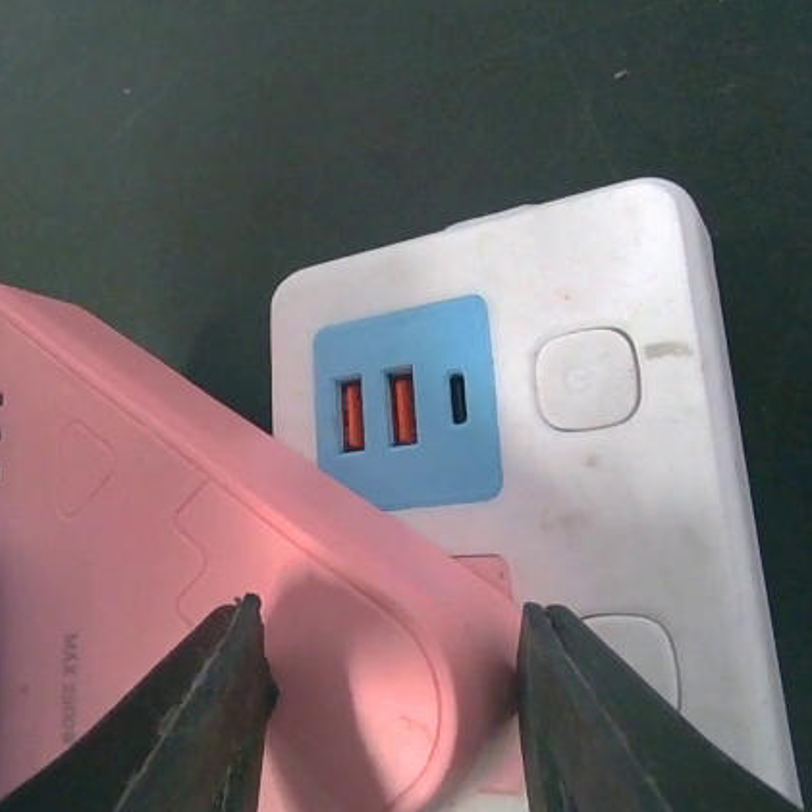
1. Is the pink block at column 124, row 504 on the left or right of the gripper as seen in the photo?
left
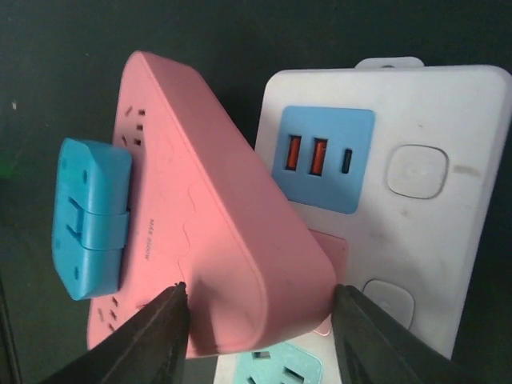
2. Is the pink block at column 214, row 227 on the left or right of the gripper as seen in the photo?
left
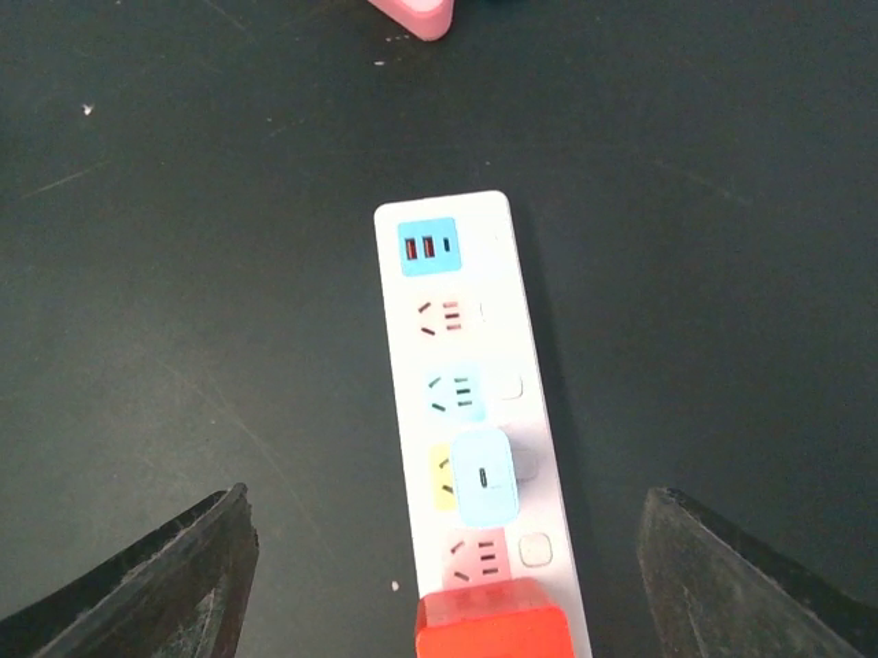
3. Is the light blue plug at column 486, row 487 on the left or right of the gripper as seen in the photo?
right
